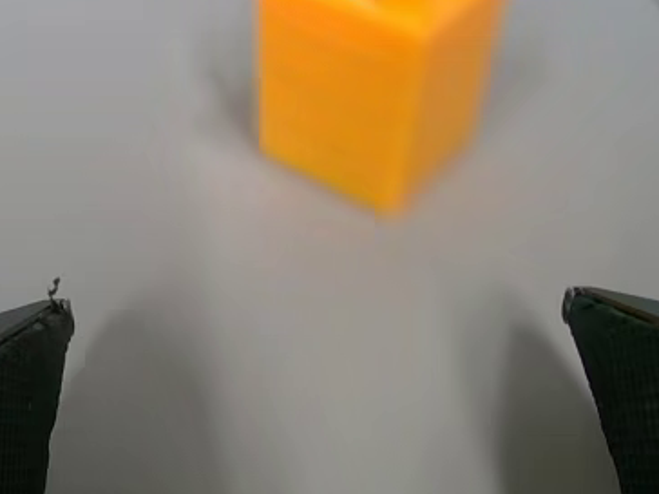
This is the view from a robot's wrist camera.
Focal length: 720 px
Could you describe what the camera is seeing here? A bright yellow-orange block sits on a plain, light grey surface, partly cut off by the top of the view. Two dark gripper fingers reach in from the lower left and lower right, casting soft shadows. The block looks a little blurry.
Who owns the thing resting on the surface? I can't tell who owns it from the photo.
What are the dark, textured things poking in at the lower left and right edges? They look like the two fingers of the gripper.
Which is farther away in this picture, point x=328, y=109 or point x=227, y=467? point x=328, y=109
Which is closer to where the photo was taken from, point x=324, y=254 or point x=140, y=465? point x=140, y=465
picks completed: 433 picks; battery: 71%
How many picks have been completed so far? 433 picks
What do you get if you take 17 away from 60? Taking 17 away from 60 leaves 43.
